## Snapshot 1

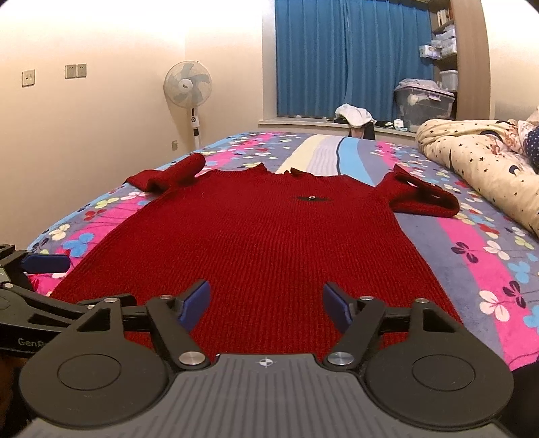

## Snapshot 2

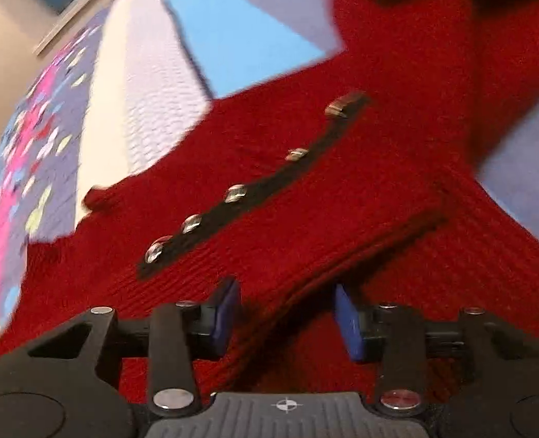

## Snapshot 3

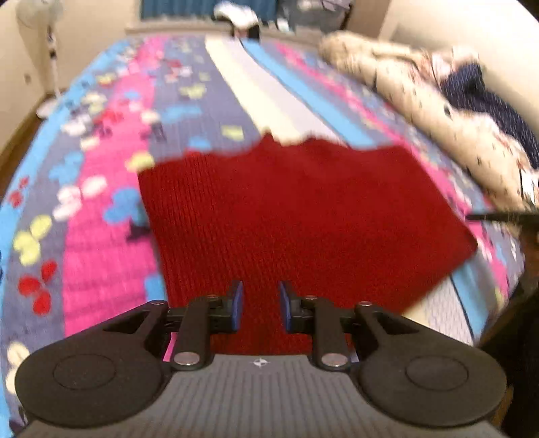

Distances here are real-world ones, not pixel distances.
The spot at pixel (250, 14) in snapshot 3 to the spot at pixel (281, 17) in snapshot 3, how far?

0.55 metres

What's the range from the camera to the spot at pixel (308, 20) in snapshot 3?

1.67 metres

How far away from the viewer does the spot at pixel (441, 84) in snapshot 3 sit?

0.94 metres

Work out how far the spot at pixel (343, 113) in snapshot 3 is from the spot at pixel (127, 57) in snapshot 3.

0.86 metres

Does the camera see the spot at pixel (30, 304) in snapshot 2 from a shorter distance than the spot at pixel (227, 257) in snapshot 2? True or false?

false

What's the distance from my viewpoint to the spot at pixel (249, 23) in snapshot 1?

1.79 metres

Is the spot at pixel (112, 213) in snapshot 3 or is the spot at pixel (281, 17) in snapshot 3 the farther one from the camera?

the spot at pixel (281, 17) in snapshot 3

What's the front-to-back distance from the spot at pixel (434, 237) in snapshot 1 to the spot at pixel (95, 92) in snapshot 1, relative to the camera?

0.78 metres

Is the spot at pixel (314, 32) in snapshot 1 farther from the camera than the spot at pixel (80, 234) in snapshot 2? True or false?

true

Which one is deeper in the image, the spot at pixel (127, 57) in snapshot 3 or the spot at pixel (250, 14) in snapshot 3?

the spot at pixel (250, 14) in snapshot 3

